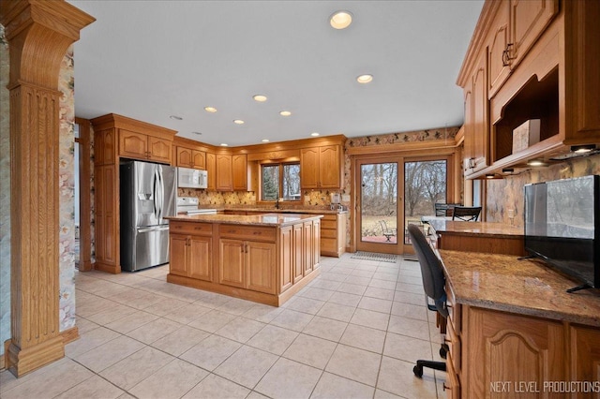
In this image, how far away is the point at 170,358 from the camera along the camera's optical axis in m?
1.85

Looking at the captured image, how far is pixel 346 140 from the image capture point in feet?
17.6

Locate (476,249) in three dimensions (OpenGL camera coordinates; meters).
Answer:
(1.31, -0.37, -1.83)

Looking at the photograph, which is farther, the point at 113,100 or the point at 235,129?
the point at 235,129

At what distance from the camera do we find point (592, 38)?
3.05 feet

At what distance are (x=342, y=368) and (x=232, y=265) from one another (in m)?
1.72

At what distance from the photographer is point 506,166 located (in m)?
1.57

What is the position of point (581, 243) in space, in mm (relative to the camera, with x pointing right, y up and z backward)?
(1226, -194, -1071)

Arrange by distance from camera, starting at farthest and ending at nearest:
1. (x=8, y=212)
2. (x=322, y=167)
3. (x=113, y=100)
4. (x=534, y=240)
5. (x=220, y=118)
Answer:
(x=322, y=167) > (x=220, y=118) > (x=113, y=100) > (x=8, y=212) > (x=534, y=240)

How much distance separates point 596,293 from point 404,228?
415cm

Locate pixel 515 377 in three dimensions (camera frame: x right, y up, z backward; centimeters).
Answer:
(82, -68, -94)

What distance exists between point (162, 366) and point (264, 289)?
1203mm

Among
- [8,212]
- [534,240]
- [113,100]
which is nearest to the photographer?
[534,240]

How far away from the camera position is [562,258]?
3.98 feet

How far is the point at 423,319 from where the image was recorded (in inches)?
95.8

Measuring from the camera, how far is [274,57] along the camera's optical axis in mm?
2260

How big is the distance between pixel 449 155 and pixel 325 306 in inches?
149

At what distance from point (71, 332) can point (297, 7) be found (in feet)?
10.1

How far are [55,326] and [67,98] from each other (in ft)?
5.98

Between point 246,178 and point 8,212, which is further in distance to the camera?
point 246,178

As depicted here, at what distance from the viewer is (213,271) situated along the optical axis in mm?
3109

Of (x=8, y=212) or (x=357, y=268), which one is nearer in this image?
(x=8, y=212)

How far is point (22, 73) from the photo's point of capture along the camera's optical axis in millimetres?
1692
